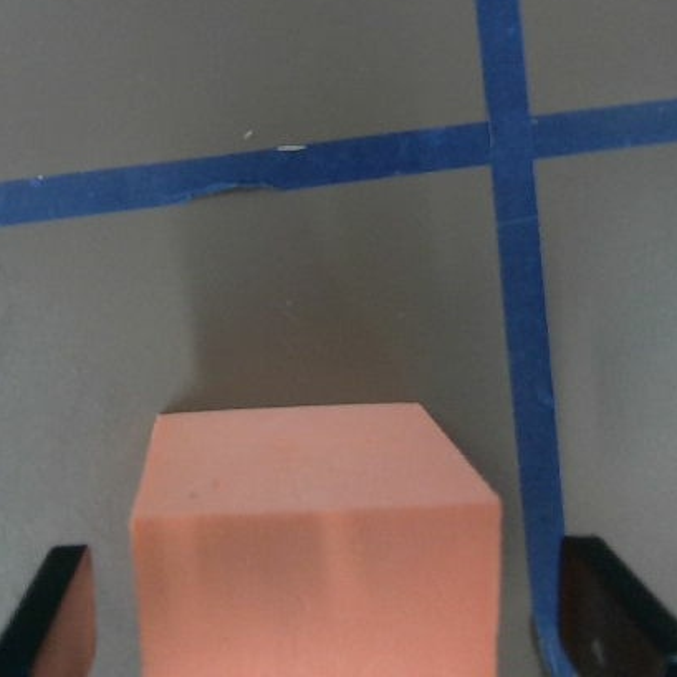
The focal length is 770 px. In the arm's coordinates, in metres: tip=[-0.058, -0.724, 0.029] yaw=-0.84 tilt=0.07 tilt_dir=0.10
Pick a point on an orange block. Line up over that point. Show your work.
Orange block: pixel (313, 540)
Going straight down, the gripper lands at: (320, 559)
Error right in the picture ~ -0.005 m
Error up in the picture ~ 0.019 m
Picture right, in the arm's axes = (cos(yaw), sin(yaw)) = (cos(-0.84), sin(-0.84)) = (0.667, -0.745)
Picture up, in the arm's axes = (-sin(yaw), cos(yaw)) = (0.745, 0.667)
Move = error right * picture right + error up * picture up = -0.005 * (0.667, -0.745) + 0.019 * (0.745, 0.667) = (0.011, 0.016) m
Goal = tip + move = (-0.058, -0.724) + (0.011, 0.016) = (-0.047, -0.708) m
Length of the move = sqrt(0.011**2 + 0.016**2) = 0.019 m
Lined up to begin with (within 0.02 m)? 0.019 < 0.02, so yes
